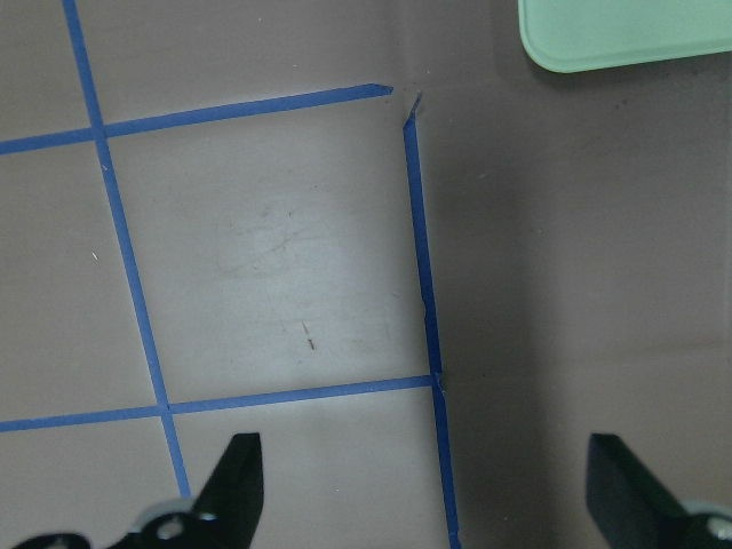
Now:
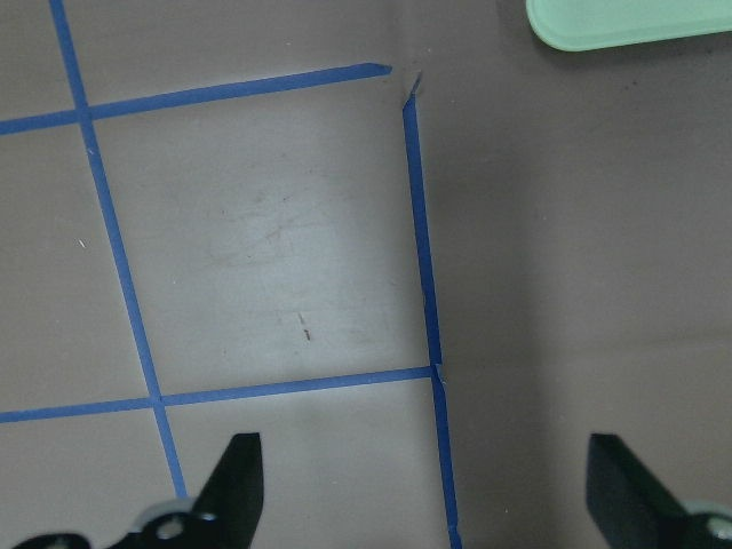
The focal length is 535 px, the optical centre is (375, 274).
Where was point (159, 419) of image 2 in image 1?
[166, 427]
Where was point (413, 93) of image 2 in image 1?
[413, 112]
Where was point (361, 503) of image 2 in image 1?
[364, 511]
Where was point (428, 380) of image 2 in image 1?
[428, 388]
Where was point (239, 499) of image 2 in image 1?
on the gripper
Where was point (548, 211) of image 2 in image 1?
[543, 224]
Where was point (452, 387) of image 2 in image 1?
[452, 395]
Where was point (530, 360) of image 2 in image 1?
[527, 369]
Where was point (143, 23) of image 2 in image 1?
[157, 46]
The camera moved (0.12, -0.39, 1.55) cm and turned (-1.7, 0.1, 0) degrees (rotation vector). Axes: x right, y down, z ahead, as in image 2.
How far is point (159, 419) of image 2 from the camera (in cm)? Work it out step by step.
In image 1: (166, 427)
Lens distortion: small
Without the rotation = (166, 427) rotated by (1.7, -0.1, 0) degrees = (167, 410)
Shift in y = 410 − 419 = -9 px, too small to triangulate
Depth ≈ 46.7 cm
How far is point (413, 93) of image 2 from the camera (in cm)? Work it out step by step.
In image 1: (413, 112)
Lens distortion: small
Without the rotation = (413, 112) rotated by (1.7, -0.1, 0) degrees = (412, 95)
Shift in y = 95 − 93 = 2 px, too small to triangulate
Depth ≈ 38.8 cm
